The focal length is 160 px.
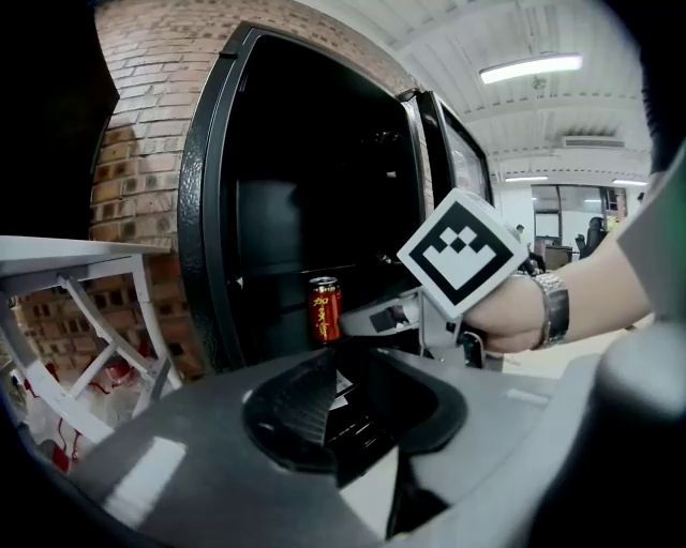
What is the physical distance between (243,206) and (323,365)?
42.8 cm

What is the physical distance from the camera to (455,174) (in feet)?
0.774

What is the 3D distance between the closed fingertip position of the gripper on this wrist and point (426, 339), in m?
0.057

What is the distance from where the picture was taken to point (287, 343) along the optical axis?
1.509 ft

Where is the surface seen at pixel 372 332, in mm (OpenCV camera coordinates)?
(28, 64, 162)

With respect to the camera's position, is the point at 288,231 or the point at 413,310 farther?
the point at 288,231

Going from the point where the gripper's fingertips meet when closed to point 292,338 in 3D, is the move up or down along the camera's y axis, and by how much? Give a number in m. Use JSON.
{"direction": "down", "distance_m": 0.156}

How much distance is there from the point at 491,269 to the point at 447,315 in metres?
0.044

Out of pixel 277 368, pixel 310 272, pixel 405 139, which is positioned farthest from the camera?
pixel 310 272

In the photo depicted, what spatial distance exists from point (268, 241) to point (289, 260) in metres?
0.081

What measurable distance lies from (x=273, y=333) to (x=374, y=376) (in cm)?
42.7

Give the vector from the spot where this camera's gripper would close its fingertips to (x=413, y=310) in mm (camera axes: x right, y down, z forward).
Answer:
(50, -19, 23)

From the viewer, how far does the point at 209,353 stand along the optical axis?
106 mm

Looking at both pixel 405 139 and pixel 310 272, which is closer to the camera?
pixel 405 139

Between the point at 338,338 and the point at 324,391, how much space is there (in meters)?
0.208

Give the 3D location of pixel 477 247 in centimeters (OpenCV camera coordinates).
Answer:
(8.2, -1.5, 8.5)

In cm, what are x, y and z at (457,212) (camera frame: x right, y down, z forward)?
(7.3, -3.9, 9.1)

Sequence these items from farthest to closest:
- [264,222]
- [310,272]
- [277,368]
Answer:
1. [310,272]
2. [264,222]
3. [277,368]

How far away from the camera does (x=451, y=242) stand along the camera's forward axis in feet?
0.313

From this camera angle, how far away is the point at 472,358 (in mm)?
120

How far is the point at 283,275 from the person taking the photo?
441 millimetres

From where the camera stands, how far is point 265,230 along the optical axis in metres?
0.401

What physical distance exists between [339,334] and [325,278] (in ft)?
0.350

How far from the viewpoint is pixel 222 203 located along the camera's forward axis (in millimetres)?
120

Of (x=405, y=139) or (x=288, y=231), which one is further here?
(x=288, y=231)

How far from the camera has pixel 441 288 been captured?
10.2 centimetres

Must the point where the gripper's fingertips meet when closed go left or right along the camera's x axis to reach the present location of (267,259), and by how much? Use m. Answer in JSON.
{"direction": "left", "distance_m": 0.221}
